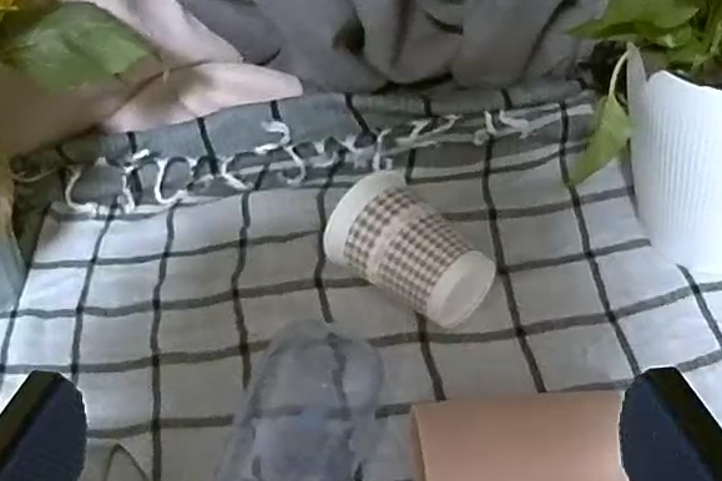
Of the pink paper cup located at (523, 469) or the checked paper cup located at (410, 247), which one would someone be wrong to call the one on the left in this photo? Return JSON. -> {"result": "the pink paper cup"}
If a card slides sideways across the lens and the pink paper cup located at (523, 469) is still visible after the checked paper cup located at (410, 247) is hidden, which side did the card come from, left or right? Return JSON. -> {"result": "left"}
